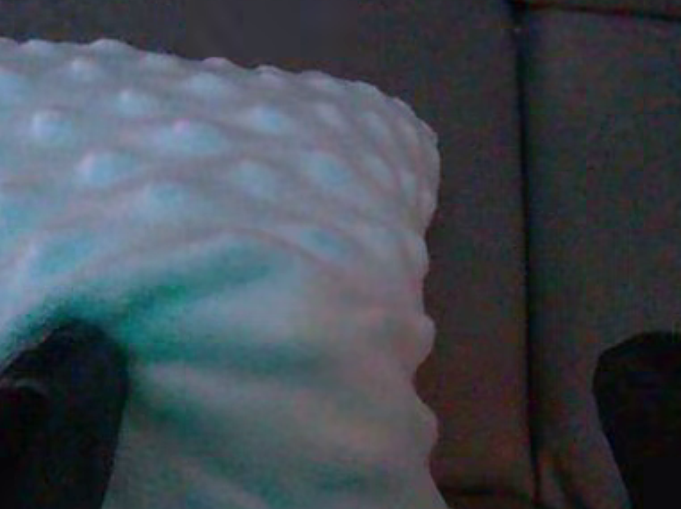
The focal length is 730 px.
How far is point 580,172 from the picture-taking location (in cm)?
39.7

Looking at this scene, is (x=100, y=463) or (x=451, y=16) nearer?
(x=100, y=463)

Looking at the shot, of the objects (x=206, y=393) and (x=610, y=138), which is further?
(x=610, y=138)

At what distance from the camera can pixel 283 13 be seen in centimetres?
39.1

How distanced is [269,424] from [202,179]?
0.150ft

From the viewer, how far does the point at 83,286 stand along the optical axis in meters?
0.102

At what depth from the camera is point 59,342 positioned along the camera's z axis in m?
0.091

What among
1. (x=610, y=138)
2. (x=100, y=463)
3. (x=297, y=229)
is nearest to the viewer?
(x=100, y=463)

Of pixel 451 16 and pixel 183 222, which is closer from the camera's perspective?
pixel 183 222

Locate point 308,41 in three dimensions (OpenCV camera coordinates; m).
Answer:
(-0.017, -0.111, 0.386)

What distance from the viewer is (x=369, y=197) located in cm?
14.4

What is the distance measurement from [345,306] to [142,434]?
1.43 inches

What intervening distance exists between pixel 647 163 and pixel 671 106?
1.92 inches

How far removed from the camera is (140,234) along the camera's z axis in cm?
11.0

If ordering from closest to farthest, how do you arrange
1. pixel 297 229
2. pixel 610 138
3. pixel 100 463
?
pixel 100 463, pixel 297 229, pixel 610 138

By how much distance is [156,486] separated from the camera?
99mm

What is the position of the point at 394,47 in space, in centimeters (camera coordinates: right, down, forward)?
(2.9, -11.2, 40.2)

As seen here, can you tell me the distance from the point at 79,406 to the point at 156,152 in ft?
0.205

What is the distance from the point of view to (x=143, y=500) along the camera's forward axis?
3.87 inches

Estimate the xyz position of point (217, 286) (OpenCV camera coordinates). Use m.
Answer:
(-0.019, 0.005, 0.108)

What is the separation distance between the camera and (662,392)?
3.53 inches

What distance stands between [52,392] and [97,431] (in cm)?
1.5

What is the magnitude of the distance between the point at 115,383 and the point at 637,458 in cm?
7.1
